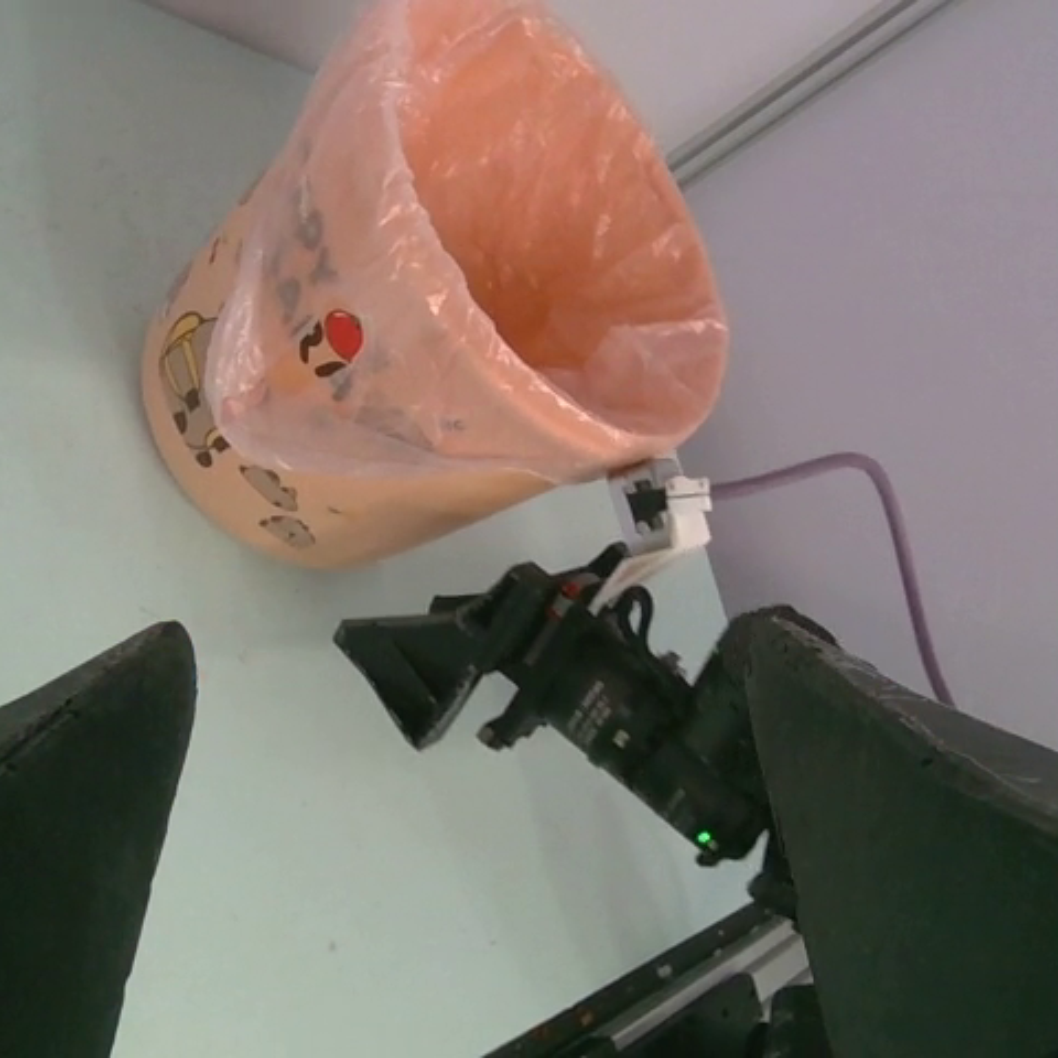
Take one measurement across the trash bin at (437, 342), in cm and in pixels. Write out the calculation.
Physical size ≈ 29.7 cm
Opposite edges: (143, 368), (668, 173)
Size in pixels = √((668 - 143)² + (368 - 173)²) = 560 px
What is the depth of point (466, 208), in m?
0.491
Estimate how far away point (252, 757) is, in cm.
50.8
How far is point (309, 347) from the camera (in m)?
0.399
